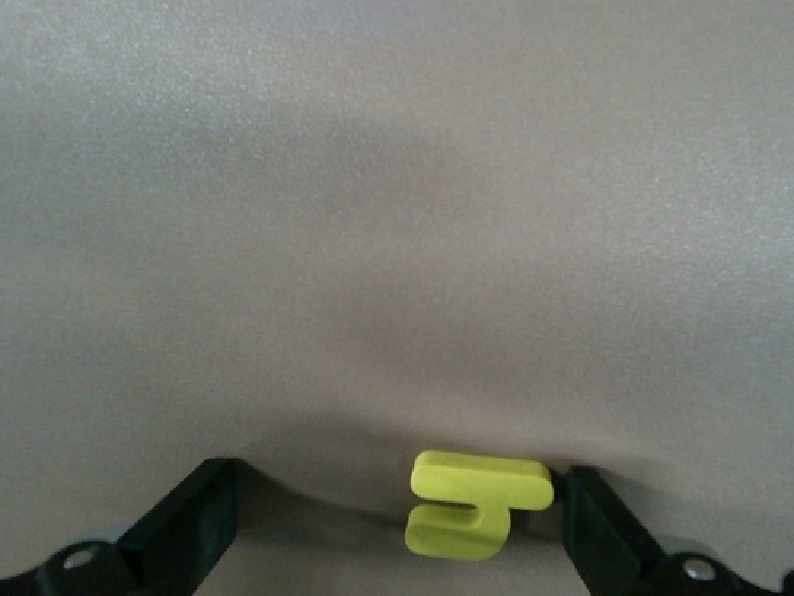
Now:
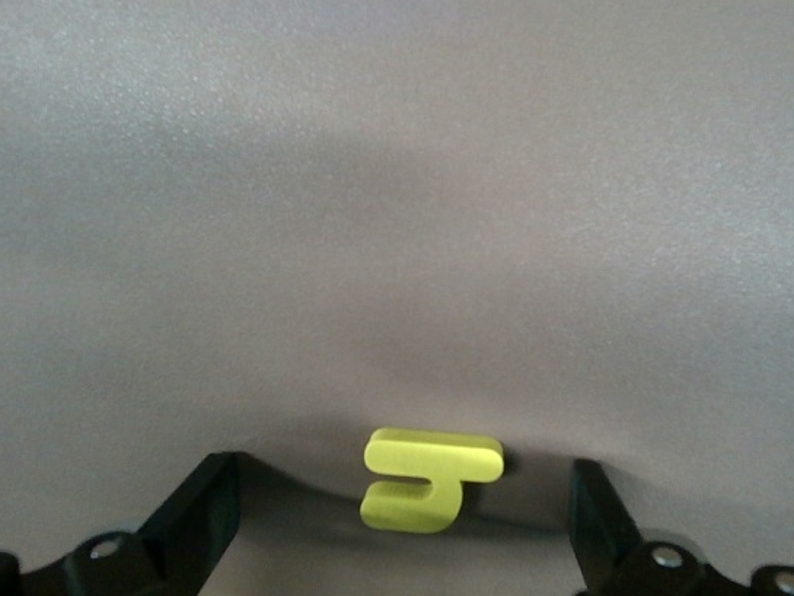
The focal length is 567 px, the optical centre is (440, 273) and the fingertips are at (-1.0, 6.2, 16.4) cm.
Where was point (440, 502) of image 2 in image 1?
[488, 529]
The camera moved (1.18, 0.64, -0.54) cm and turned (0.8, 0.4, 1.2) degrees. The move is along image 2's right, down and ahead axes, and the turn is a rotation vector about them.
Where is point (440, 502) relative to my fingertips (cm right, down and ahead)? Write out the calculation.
Same point in image 1: (488, 529)
Lens distortion: small
With the camera's turn undone = (488, 529) rotated by (-0.8, -0.4, -1.2) degrees = (490, 537)
Disparity in x = 490 - 440 = 50 px
Pixels from centre = 490 - 440 = 50 px
Depth = (focal length * move right - pixels from centre * move ahead) / disparity = (567 * 1.18 - 50 * (-0.54)) / 50 = (669.06 - (-27)) / 50 = 696.06 / 50 = 13.9 cm
Right of the camera = (x - centre x) * depth / focal length = (440 - 440) * 13.9 / 567 = 0.0 cm
Down from the camera = (y - centre y) * depth / focal length = (502 - 273) * 13.9 / 567 = 5.6 cm
Offset = (right, down, depth) - fingertips = (0.0, 5.6, 13.9) - (-1.0, 6.2, 16.4) = (1.0, -0.6, -2.5) cm
Between the fingers? yes
